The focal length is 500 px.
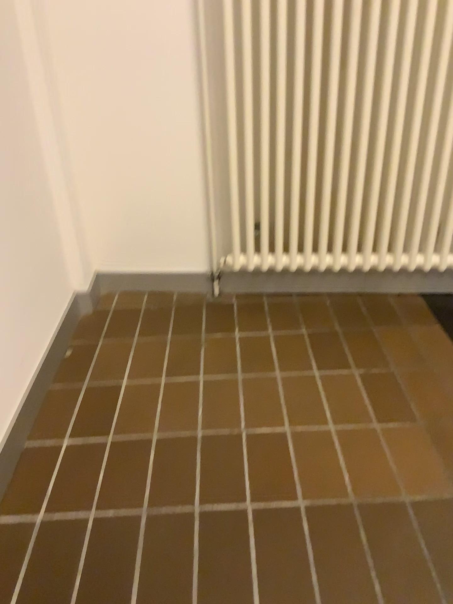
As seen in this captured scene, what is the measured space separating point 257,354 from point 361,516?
1.87 ft

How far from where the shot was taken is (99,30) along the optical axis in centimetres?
143

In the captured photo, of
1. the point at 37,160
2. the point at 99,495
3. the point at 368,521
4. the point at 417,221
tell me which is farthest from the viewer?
the point at 417,221

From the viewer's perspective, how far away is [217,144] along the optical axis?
1.55 m

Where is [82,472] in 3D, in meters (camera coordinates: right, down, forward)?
(-0.31, 0.37, 1.09)

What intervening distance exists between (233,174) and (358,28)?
0.52 m

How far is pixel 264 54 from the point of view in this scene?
1.37 m

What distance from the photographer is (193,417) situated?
122 centimetres

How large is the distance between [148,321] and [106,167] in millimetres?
515

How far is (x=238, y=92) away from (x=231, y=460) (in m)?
0.99

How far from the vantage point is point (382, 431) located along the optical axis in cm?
115

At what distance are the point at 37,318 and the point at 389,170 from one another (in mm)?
1078

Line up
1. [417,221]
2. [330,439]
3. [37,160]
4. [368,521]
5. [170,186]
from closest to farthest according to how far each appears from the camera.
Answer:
1. [368,521]
2. [330,439]
3. [37,160]
4. [417,221]
5. [170,186]

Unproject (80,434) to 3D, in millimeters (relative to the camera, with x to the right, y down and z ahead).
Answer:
(-347, 316, 1188)

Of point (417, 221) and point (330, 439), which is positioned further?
point (417, 221)

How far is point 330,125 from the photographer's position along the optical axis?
56.6 inches

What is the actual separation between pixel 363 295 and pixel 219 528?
1010mm

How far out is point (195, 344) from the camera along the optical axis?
1.49 metres

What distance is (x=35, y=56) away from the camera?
1339 millimetres

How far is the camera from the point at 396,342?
1.47 m

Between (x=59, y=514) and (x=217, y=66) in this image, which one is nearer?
(x=59, y=514)

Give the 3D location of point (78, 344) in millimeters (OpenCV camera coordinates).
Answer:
(-448, 133, 1511)

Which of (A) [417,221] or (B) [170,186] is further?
(B) [170,186]
